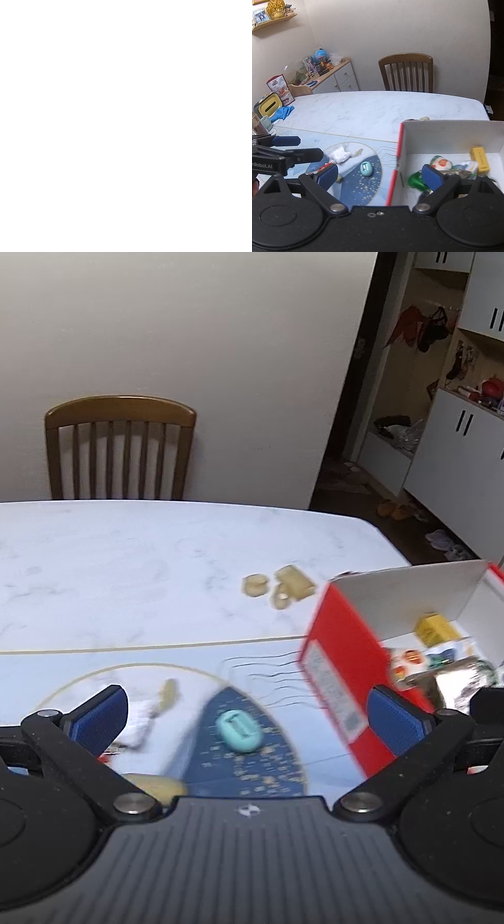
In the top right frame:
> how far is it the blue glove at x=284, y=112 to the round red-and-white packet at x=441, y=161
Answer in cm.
85.6 centimeters
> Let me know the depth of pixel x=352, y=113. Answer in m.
0.593 meters
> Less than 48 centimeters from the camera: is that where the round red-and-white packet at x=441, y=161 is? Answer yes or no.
yes
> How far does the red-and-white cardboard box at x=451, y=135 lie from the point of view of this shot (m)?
0.305 meters
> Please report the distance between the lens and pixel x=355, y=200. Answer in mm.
306 millimeters
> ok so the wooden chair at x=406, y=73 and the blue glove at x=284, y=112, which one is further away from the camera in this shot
the wooden chair
